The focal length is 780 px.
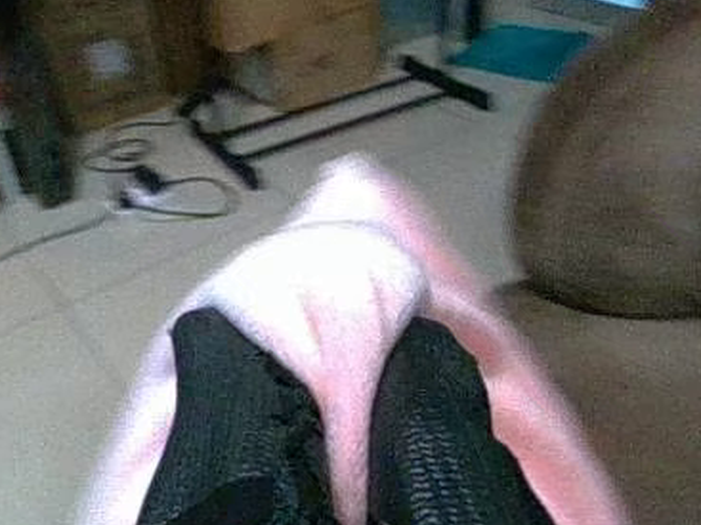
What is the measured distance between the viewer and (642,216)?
0.716m

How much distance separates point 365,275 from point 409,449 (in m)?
0.020

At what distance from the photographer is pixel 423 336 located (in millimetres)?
79

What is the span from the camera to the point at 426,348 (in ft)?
0.253

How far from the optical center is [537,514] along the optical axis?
0.062 metres

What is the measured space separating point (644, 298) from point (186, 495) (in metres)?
0.748

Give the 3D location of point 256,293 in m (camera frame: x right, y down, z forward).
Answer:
(-0.010, 0.003, 0.080)

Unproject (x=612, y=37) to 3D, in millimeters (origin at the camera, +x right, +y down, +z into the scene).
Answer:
(231, -201, 726)

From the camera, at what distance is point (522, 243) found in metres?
0.771

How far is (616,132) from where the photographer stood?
27.45 inches

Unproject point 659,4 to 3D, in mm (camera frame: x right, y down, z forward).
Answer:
(274, -230, 730)

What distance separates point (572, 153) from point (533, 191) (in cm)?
5.1

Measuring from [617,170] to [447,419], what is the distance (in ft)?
2.227

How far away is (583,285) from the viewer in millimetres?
752

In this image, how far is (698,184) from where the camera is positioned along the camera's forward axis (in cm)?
70.3

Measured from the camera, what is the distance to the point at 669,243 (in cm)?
72.6
